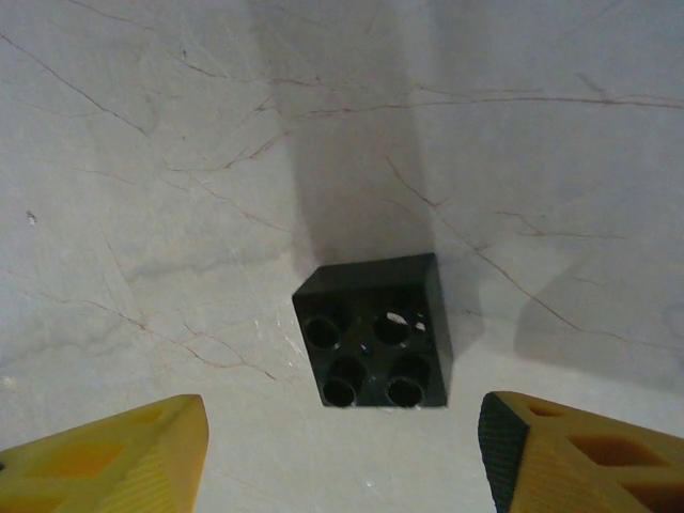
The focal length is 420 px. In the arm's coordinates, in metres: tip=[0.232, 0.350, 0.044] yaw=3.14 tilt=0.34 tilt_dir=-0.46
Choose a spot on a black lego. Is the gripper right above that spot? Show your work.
Black lego: pixel (374, 332)
Where the gripper would land: (353, 396)
Gap right in the picture ≈ 0.005 m
Gap up in the picture ≈ 0.017 m
Picture right, in the arm's axes = (cos(yaw), sin(yaw)) = (cos(3.14), sin(3.14)) = (-1.000, 0.002)
Picture up, in the arm's axes = (-sin(yaw), cos(yaw)) = (-0.002, -1.000)
Move = gap right · picture right + gap up · picture up = 0.005 · (-1.000, 0.002) + 0.017 · (-0.002, -1.000) = (-0.005, -0.017) m
Goal = tip + move = (0.232, 0.350) + (-0.005, -0.017) = (0.227, 0.333) m
Distance to move = √((-0.005)² + (-0.017)²) = 0.018 m
Lined up (within 0.02 m)? 0.018 < 0.02, so yes
